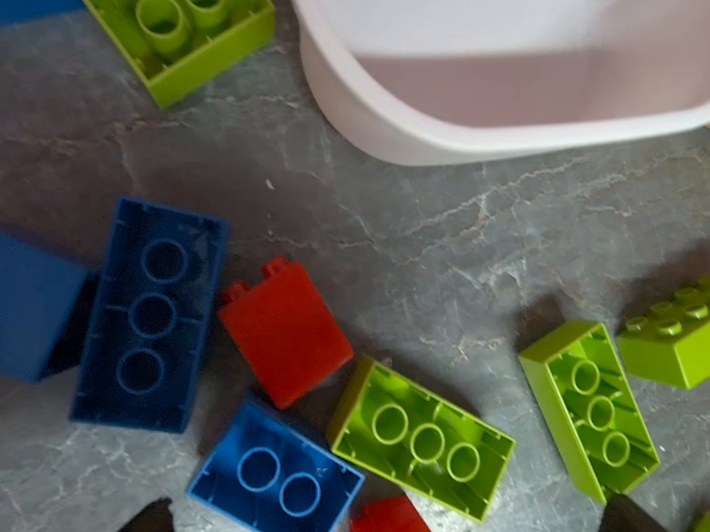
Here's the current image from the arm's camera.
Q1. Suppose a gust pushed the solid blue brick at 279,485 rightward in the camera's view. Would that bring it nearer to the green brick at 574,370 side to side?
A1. yes

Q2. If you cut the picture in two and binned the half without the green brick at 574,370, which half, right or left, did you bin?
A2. left

